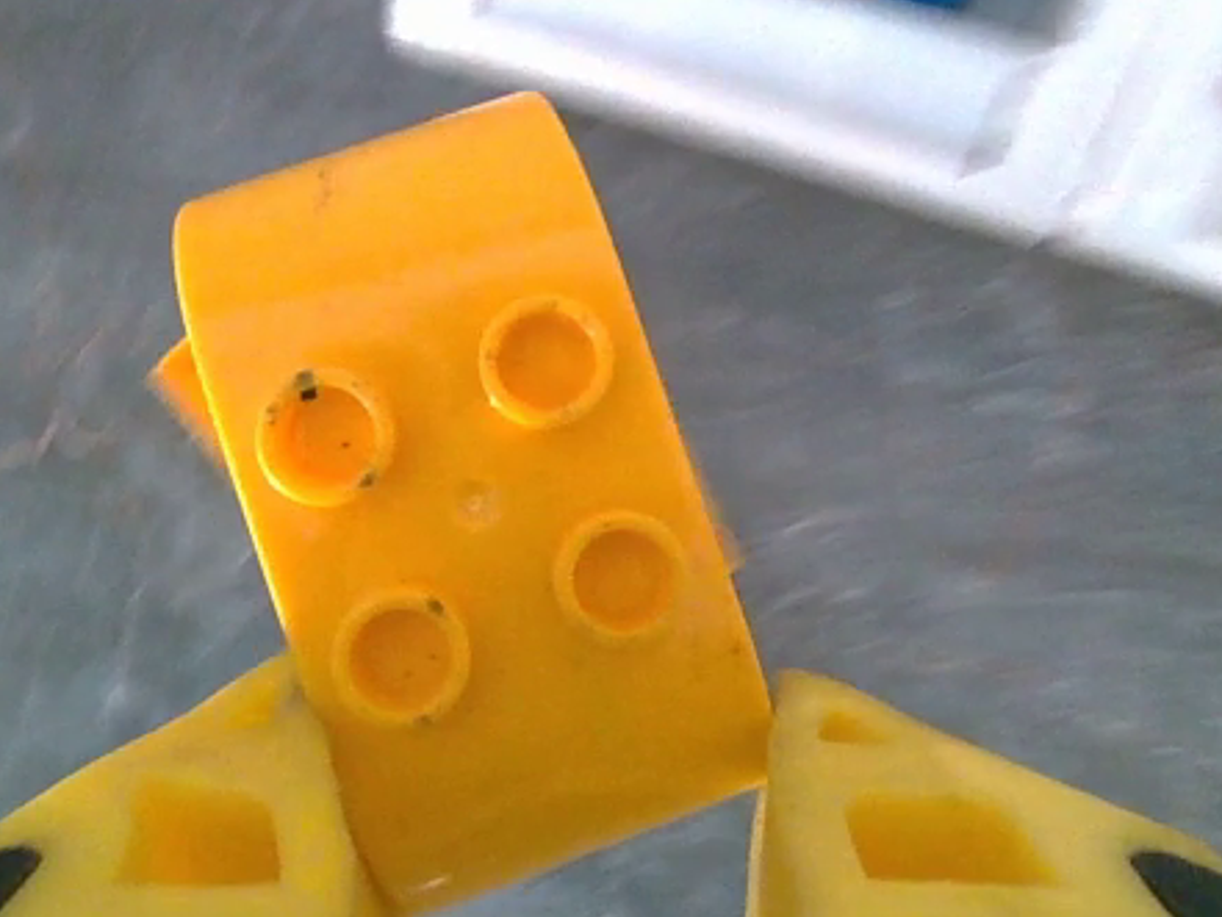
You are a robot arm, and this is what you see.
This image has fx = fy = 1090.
**If an object at the centre and the white plastic tray at pixel (1095, 114) were listed from left to right, would the white plastic tray at pixel (1095, 114) be listed after or before the centre object?**
after

**Suppose two copies of the white plastic tray at pixel (1095, 114) slid sideways at the same speed in opposite directions. Which way, left or right, is the one that exits the photo first going?**
right

